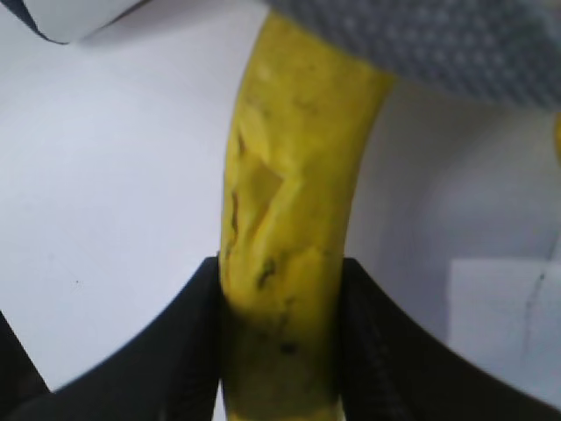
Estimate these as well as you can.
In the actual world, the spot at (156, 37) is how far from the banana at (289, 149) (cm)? 10.2 centimetres
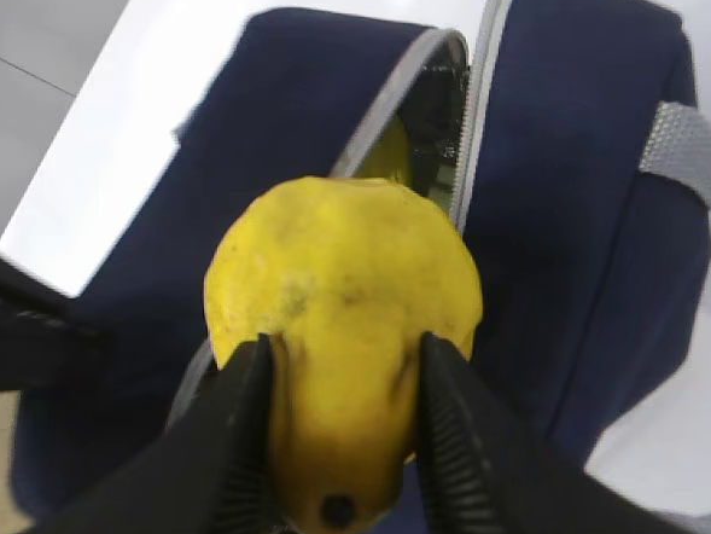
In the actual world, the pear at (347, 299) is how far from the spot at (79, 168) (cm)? 50.1 centimetres
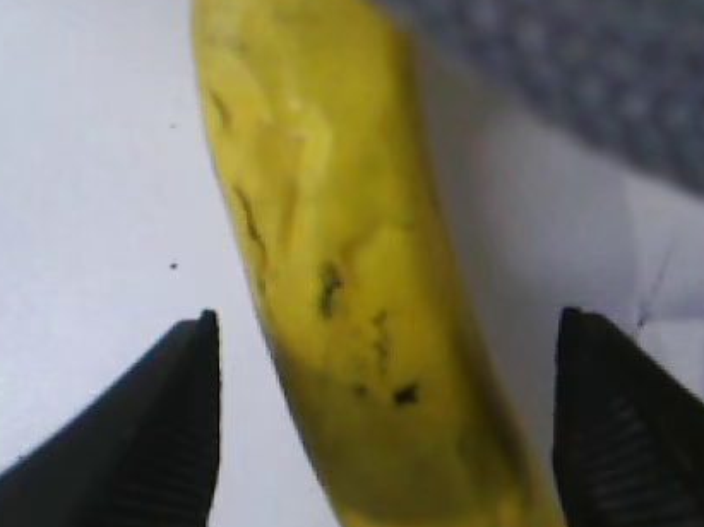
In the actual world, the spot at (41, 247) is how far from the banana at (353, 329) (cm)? 8.6 centimetres
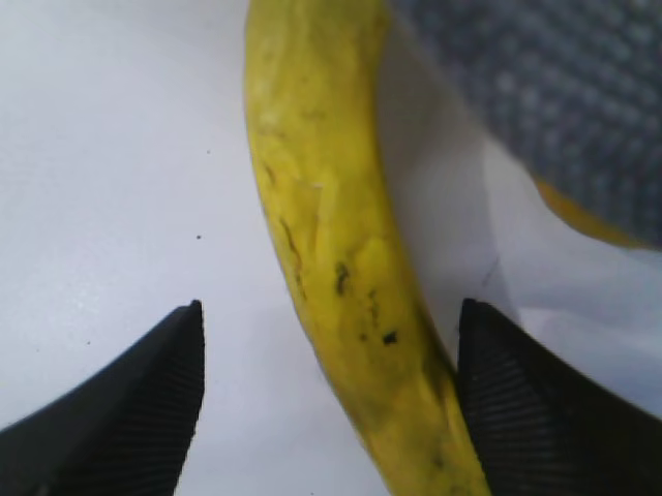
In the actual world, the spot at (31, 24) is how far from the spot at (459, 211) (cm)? 14.1 centimetres
